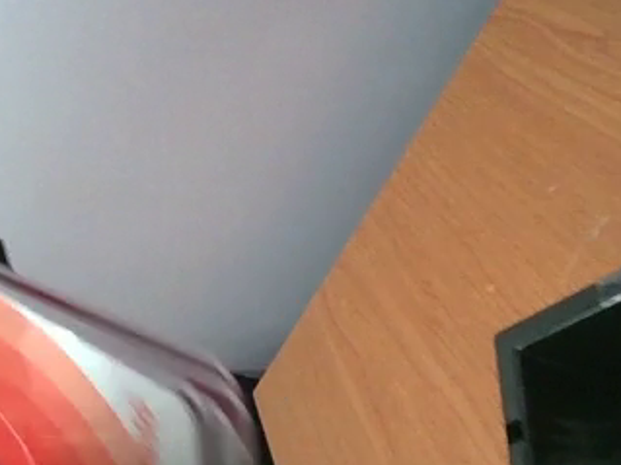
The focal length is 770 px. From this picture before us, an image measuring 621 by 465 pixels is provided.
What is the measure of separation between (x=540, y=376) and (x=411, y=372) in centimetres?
17.2

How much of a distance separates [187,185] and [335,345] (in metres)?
0.157

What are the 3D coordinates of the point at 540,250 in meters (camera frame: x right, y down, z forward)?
(0.106, 0.008, 0.356)

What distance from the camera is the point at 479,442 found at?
347mm

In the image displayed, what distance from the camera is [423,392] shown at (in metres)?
0.393

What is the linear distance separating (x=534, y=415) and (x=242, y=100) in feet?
1.111

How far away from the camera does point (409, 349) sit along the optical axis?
417 millimetres

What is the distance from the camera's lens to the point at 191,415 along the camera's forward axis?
0.065 meters

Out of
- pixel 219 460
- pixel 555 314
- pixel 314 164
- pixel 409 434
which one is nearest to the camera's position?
pixel 219 460

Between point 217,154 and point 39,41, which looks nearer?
point 39,41

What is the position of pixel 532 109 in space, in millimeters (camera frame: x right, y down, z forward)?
(111, -61, 393)

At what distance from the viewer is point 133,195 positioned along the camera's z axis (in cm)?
53.2

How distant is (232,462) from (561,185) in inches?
12.53

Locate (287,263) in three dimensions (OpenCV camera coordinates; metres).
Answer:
(-0.018, 0.025, 0.593)

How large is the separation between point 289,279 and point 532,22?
0.895 feet

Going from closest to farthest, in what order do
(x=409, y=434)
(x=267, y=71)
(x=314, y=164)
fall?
1. (x=409, y=434)
2. (x=267, y=71)
3. (x=314, y=164)

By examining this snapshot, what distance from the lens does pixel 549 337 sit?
0.231 metres

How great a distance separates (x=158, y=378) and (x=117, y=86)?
0.449m

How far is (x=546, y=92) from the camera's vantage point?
38.8 centimetres

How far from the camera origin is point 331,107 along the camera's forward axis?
0.534 m

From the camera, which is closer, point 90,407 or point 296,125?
point 90,407

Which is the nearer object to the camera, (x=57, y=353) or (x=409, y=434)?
(x=57, y=353)

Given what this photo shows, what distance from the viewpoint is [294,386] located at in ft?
1.672
